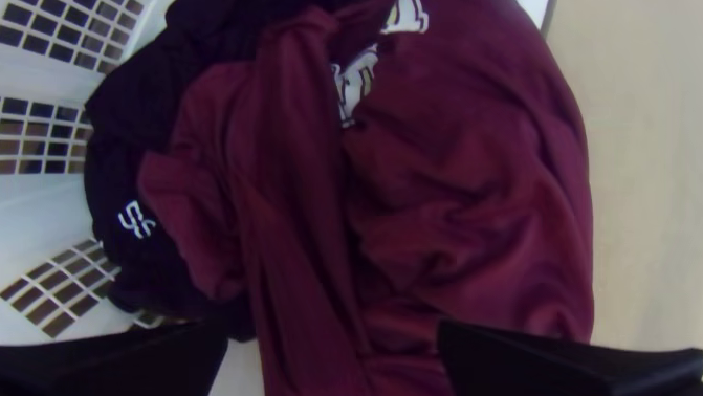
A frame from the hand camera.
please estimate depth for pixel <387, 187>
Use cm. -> Roughly 17.8 centimetres from the viewpoint.
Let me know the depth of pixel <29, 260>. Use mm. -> Somewhere near 245 millimetres.
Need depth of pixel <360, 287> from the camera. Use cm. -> Depth: 19.3 centimetres.
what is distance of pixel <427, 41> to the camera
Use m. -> About 0.176 metres from the camera.
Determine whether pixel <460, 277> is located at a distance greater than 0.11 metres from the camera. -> Yes.
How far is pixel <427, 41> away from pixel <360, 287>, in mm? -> Looks like 137 millimetres.
